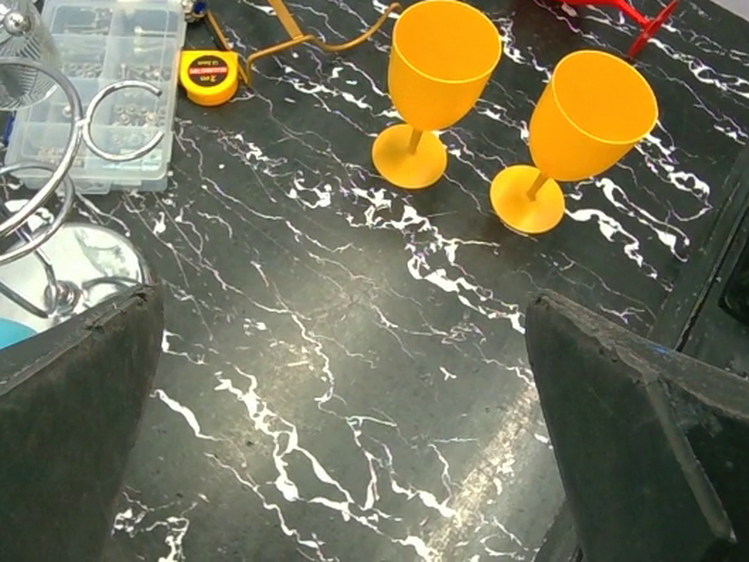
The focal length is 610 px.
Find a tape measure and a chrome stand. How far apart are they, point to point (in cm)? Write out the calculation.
Tape measure: at (210, 65), depth ≈ 61.0 cm
Chrome stand: at (38, 289), depth ≈ 49.3 cm
Offset across the image ≈ 24.0 cm
Depth offset = 61.0 - 49.3 = 11.7 cm
Distance = √(offset across the image² + depth offset²) = √(24.0² + 11.7²) = 26.7 cm
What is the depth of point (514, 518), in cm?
47.8
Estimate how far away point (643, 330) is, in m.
0.56
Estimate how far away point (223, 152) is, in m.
0.59
